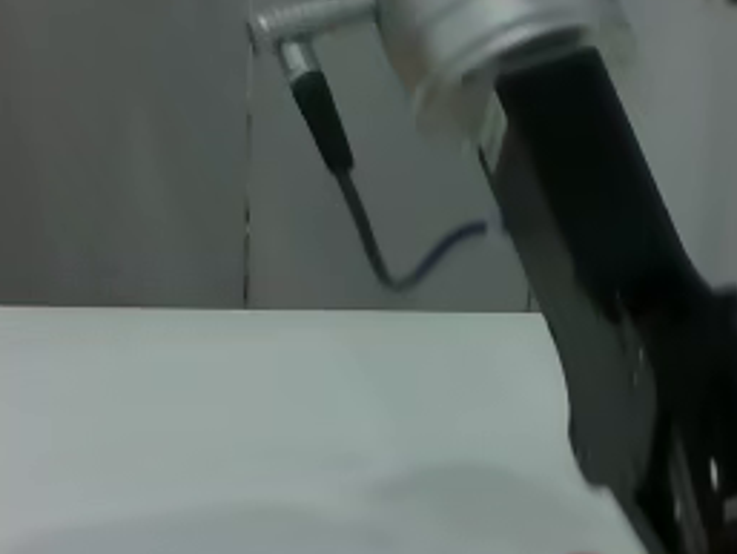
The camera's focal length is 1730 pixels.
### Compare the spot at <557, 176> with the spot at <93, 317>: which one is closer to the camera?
spot at <557, 176>

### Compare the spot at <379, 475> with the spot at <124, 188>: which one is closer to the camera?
spot at <379, 475>

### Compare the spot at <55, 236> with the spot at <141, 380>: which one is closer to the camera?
spot at <141, 380>

